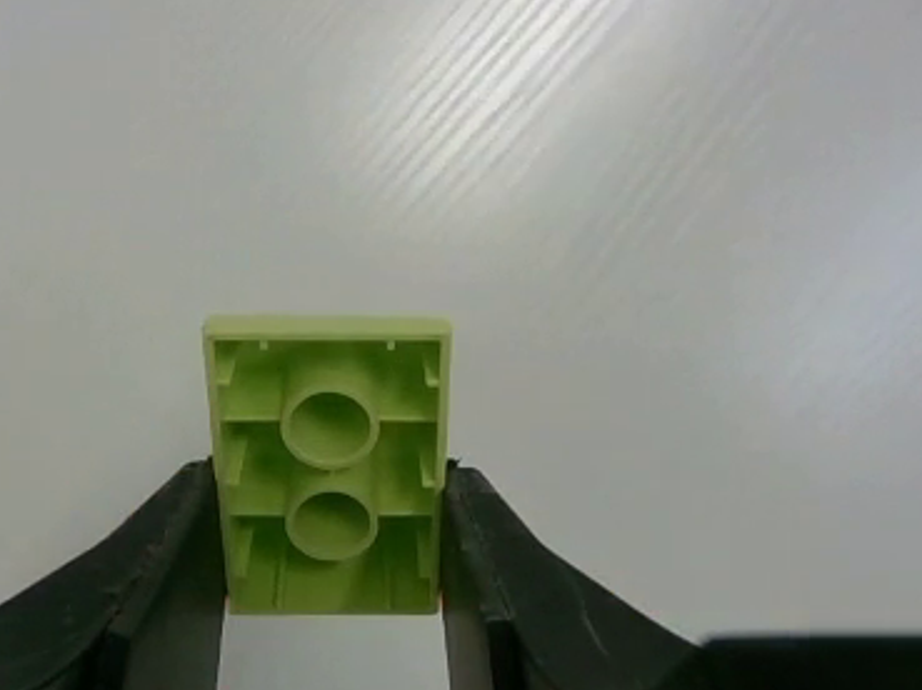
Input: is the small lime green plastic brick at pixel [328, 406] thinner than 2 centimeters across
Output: No
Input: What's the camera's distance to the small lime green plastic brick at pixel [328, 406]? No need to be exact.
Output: About 5 inches.
